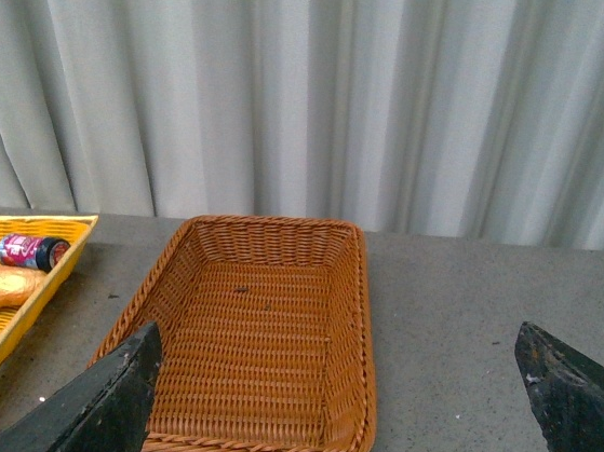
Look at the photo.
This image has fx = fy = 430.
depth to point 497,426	39.5 cm
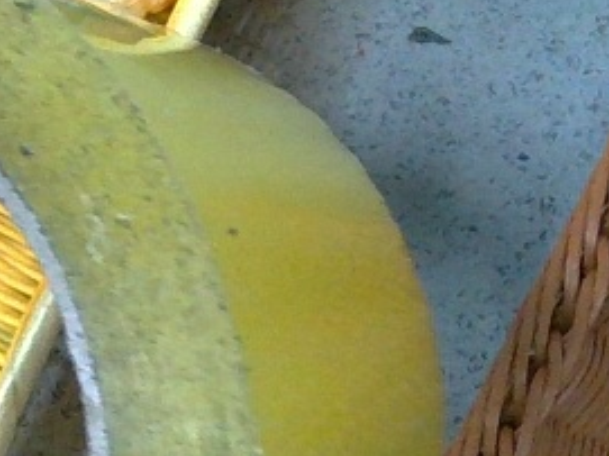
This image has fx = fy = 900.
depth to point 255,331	7.6 cm
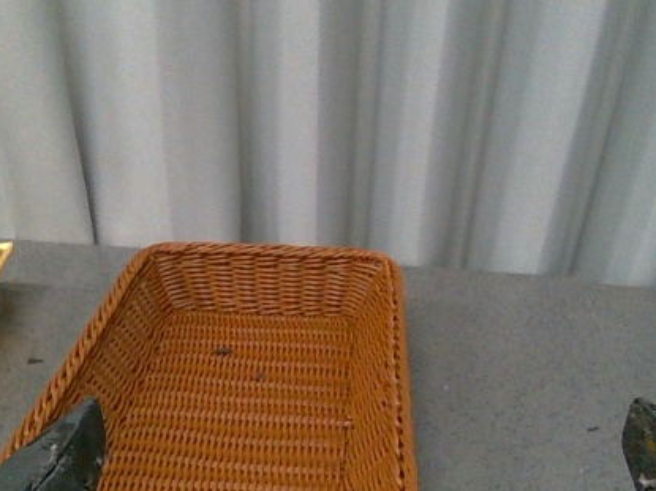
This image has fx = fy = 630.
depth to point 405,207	70.8 cm
